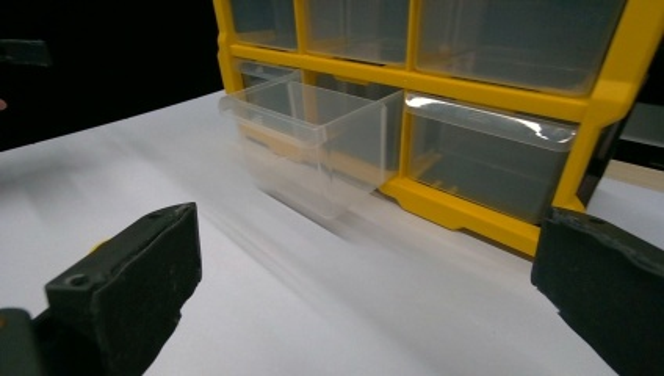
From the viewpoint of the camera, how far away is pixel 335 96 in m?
0.296

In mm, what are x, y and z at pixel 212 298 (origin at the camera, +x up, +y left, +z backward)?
(-78, 84, -238)

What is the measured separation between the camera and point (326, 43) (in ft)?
1.016

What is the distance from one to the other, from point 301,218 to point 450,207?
129 millimetres

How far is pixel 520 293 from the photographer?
0.226m

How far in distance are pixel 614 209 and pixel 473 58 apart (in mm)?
195

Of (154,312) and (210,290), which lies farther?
(210,290)

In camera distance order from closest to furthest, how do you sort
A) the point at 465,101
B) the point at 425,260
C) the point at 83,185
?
1. the point at 465,101
2. the point at 425,260
3. the point at 83,185

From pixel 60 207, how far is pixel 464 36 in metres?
0.408

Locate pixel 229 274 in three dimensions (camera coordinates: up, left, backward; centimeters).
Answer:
(-6.6, 7.7, -25.6)

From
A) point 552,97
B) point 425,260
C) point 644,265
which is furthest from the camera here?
point 425,260

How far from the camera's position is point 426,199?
0.291m

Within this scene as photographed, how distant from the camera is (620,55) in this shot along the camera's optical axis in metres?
0.172

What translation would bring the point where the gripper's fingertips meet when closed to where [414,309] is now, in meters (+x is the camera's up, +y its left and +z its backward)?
(-0.072, -0.045, -0.108)

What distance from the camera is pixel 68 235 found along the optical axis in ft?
1.013

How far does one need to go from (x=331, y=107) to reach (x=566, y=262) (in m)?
0.254

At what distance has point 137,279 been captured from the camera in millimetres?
65

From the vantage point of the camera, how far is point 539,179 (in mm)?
229

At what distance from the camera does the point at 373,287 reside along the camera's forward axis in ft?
0.782

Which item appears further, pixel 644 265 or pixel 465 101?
pixel 465 101

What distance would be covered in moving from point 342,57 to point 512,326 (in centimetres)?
24.6

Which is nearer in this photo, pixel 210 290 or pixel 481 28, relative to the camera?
pixel 481 28

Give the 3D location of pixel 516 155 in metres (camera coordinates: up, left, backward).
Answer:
(0.022, -0.128, -0.235)

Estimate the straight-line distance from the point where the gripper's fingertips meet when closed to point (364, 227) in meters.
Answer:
0.185

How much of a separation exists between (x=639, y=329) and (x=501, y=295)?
0.182m

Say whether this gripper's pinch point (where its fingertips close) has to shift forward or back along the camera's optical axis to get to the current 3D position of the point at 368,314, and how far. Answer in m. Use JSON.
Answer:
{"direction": "forward", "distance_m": 0.107}

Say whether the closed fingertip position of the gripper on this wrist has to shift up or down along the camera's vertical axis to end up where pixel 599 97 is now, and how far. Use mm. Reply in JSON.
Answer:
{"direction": "up", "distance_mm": 55}
